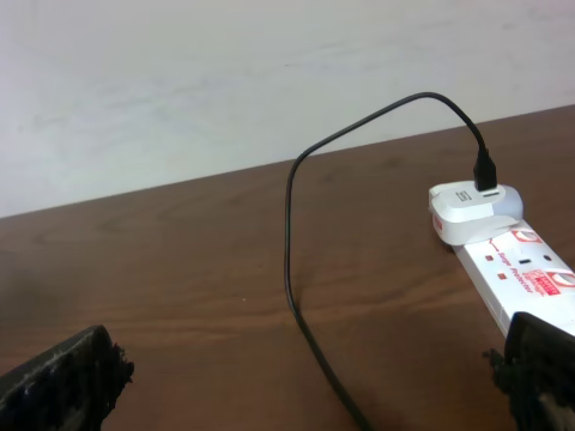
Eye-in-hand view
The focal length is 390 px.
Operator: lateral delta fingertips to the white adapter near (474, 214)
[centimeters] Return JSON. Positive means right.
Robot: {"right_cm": 14.2}
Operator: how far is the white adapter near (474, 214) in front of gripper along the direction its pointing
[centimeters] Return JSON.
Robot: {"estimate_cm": 21.7}
